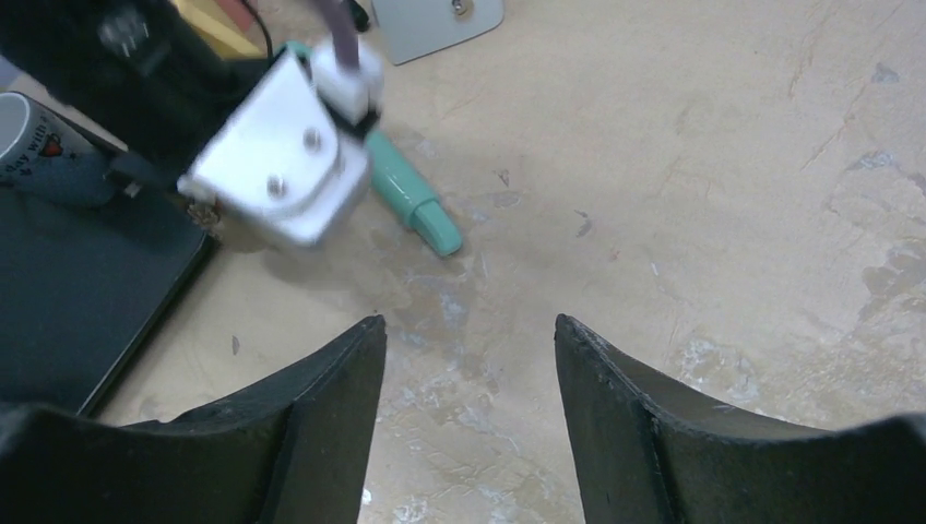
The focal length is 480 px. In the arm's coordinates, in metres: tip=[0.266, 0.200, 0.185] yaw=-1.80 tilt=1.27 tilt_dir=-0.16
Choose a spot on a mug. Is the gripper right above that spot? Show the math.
Mug: pixel (52, 164)
Spot straight below the gripper: (523, 424)
Offset right in the picture: about -0.351 m
Offset up in the picture: about 0.191 m
Picture right, in the arm's axes = (cos(yaw), sin(yaw)) = (cos(-1.80), sin(-1.80)) = (-0.227, -0.974)
Picture up, in the arm's axes = (-sin(yaw), cos(yaw)) = (0.974, -0.227)
Move = offset right * picture right + offset up * picture up = -0.351 * (-0.227, -0.974) + 0.191 * (0.974, -0.227) = (0.266, 0.299) m
New position = tip + move = (0.266, 0.200) + (0.266, 0.299) = (0.532, 0.499) m
Length of the move = sqrt(0.266^2 + 0.299^2) = 0.400 m
Lined up (within 0.02 m)? 0.400 >= 0.02, so no
